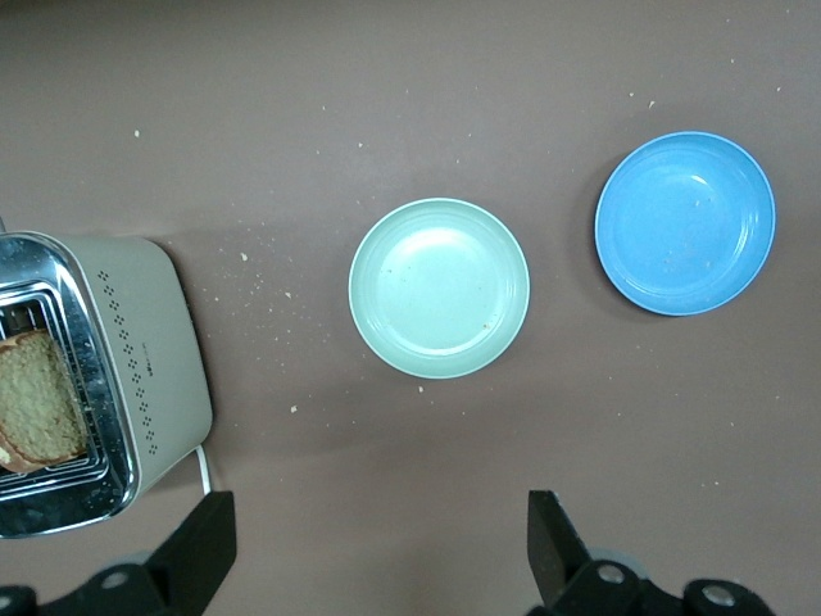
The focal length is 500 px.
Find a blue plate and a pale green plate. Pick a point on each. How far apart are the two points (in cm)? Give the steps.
Blue plate: pixel (685, 222), depth: about 54.9 cm
Pale green plate: pixel (439, 289), depth: about 56.0 cm
Difference in the image plane: about 28.4 cm
Depth difference = 56.0 - 54.9 = 1.1 cm
Total distance = sqrt(difference in the image plane^2 + depth difference^2) = sqrt(28.4^2 + 1.1^2) = 28.4 cm
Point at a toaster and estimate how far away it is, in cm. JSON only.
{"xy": [149, 374], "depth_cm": 45.4}
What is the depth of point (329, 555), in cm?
60.6
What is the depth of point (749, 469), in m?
0.59
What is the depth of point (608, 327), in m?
0.57
